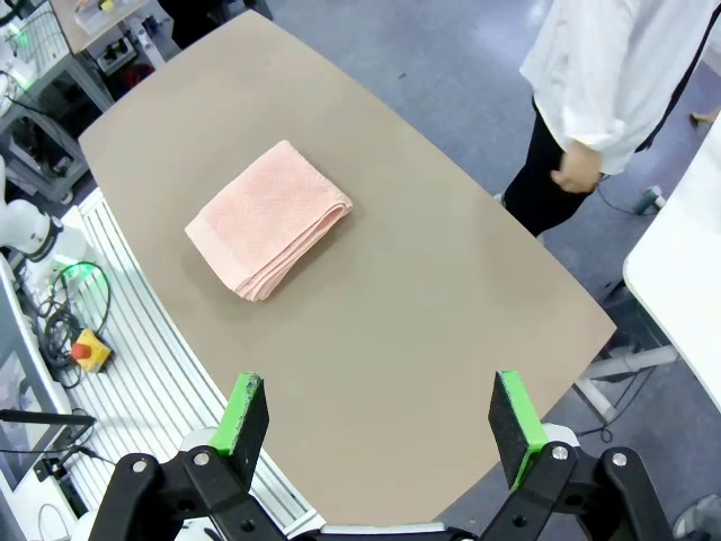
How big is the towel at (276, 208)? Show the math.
Actual size ≈ 24.5 cm
Edge pixels: (215, 272), (314, 169)
Size in the image = √((314 - 215)² + (272 - 169)²) = 143 px
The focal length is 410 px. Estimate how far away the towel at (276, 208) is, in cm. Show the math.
Distance = focal length · actual size / size in the image = 410 · 24.5 / 143 = 70.2 cm
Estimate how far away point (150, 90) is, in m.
0.883
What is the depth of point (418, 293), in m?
0.680
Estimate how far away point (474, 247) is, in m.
0.696
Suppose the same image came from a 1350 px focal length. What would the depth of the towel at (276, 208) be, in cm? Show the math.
Distance = focal length · actual size / size in the image = 1350 · 24.5 / 143 = 231.3 cm
